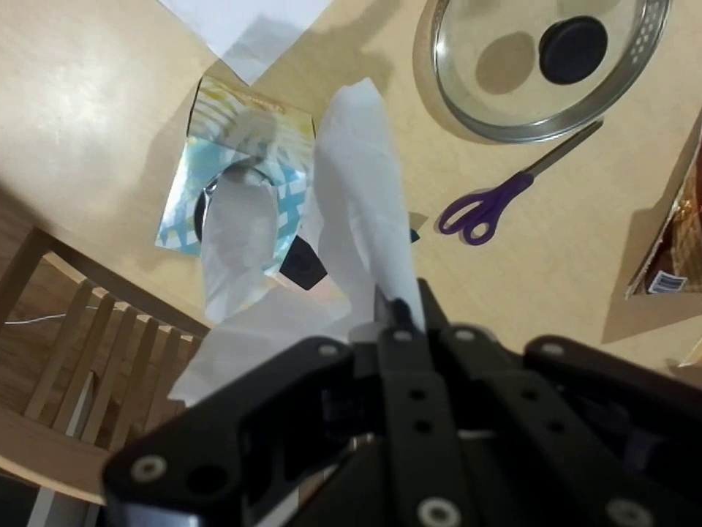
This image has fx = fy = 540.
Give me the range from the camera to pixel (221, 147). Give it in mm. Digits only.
407
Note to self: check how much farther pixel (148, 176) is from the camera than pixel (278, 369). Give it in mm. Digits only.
442
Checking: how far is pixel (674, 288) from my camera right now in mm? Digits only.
698
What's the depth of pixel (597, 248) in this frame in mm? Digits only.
701
